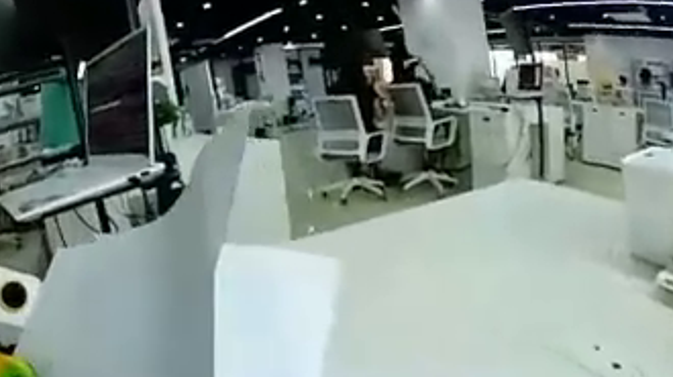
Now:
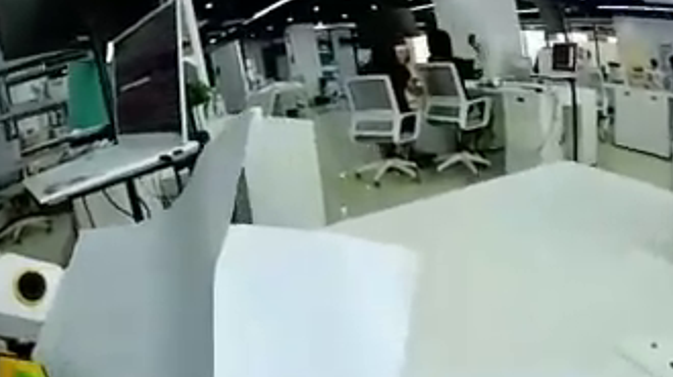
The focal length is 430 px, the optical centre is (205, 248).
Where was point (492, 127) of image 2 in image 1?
[458, 146]
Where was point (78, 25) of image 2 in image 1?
[52, 44]
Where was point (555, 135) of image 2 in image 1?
[522, 152]
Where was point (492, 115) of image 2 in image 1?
[458, 134]
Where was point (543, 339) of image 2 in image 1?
[485, 343]
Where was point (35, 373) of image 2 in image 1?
[20, 368]
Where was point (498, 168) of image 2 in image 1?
[464, 185]
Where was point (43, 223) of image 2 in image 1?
[14, 239]
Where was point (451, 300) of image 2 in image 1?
[399, 310]
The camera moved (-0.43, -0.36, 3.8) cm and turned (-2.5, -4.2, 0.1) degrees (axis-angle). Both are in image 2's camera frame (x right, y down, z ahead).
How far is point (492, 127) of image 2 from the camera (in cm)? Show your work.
In image 1: (458, 146)
Lens distortion: too large to triangulate
Estimated depth ≈ 303.8 cm
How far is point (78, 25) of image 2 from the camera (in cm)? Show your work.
In image 1: (52, 44)
Lens distortion: too large to triangulate
Estimated depth ≈ 138.7 cm
